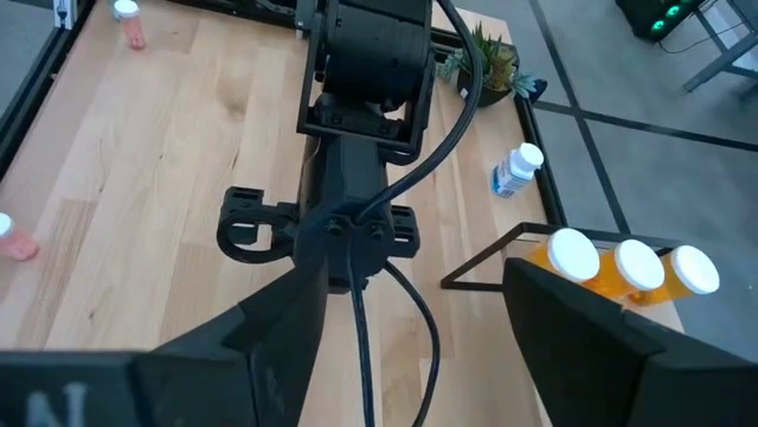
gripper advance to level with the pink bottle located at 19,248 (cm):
23.4
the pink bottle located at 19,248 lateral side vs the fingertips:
left
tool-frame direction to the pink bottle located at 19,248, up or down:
down
